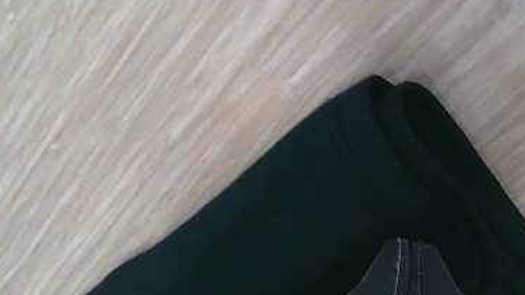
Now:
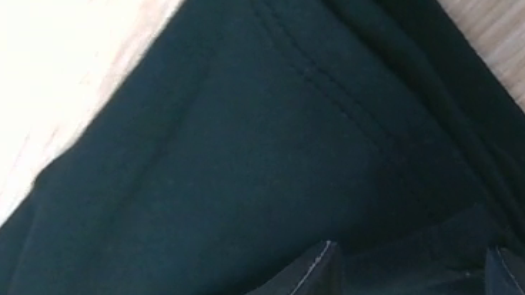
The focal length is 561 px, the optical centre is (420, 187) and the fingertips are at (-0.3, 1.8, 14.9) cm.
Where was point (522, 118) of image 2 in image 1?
out of view
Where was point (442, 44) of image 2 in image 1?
[484, 190]
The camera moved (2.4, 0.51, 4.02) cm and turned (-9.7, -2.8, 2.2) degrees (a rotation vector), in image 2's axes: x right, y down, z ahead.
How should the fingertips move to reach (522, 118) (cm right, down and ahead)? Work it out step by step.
Match in image 1: out of view, so can't triangulate
Estimated depth ≈ 15.0 cm
Right of the camera = (x - centre x) · depth / focal length = (522 - 420) · 15.0 / 561 = 2.7 cm
Down from the camera = (y - centre y) · depth / focal length = (118 - 187) · 15.0 / 561 = -1.8 cm
Offset = (right, down, depth) - fingertips = (2.7, -1.8, 15.0) - (-0.3, 1.8, 14.9) = (3.0, -3.6, 0.1) cm
Is that point where the fingertips would close? no
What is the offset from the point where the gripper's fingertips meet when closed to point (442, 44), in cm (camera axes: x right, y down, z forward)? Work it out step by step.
Match in image 1: (484, 190)
Lens distortion: small
Without the rotation = (484, 190) rotated by (9.7, 2.8, -2.2) degrees = (511, 91)
Shift in x = 511 - 442 = 69 px
Pixels from centre = 511 - 420 = 91 px
Depth = (focal length · move right - pixels from centre · move ahead) / shift = (561 · 2.4 - 91 · 4.02) / 69 = (1346.4 - 365.82) / 69 = 980.58 / 69 = 14.2 cm
Right of the camera = (x - centre x) · depth / focal length = (442 - 420) · 14.2 / 561 = 0.6 cm
Down from the camera = (y - centre y) · depth / focal length = (44 - 187) · 14.2 / 561 = -3.6 cm
Offset = (right, down, depth) - fingertips = (0.6, -3.6, 14.2) - (-0.3, 1.8, 14.9) = (0.9, -5.4, -0.7) cm
Is that point where the fingertips would close? no
